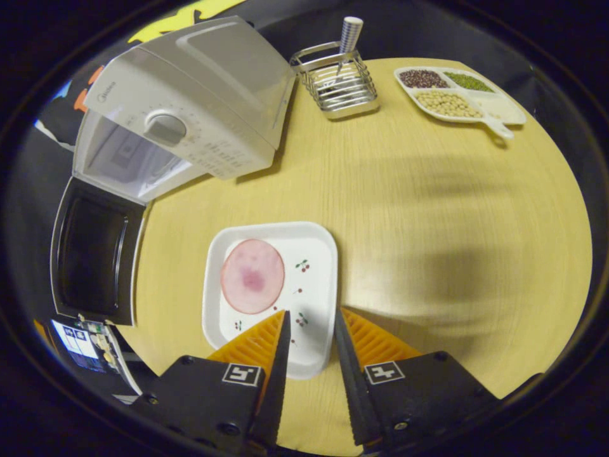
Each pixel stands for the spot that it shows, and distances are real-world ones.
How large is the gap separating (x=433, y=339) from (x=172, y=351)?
38.9 centimetres

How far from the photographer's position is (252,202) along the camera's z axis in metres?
0.244

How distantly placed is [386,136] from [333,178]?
0.085m

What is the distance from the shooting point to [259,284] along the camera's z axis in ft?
0.622

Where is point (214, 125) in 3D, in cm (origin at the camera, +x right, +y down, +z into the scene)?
(-8.2, -10.7, 15.1)

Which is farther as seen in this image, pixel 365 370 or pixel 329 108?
pixel 329 108

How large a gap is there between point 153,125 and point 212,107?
5.7cm

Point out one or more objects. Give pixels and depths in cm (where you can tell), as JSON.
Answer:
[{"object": "white plate", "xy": [311, 254], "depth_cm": 18.2}, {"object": "wire rack", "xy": [340, 86]}]

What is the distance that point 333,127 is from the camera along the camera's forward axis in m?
0.226

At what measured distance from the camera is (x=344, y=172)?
0.655ft

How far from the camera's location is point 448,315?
11.6cm

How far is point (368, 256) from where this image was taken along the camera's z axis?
6.39 inches

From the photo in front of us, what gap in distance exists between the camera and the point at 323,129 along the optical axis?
23.2cm

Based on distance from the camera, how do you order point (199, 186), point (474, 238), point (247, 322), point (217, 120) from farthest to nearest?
point (199, 186) → point (247, 322) → point (217, 120) → point (474, 238)

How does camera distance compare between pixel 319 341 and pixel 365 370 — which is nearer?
pixel 365 370

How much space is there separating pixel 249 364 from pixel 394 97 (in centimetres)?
33.7

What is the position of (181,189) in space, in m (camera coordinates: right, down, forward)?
(-0.249, -0.091, 0.350)

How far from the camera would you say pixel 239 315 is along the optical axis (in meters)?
0.191
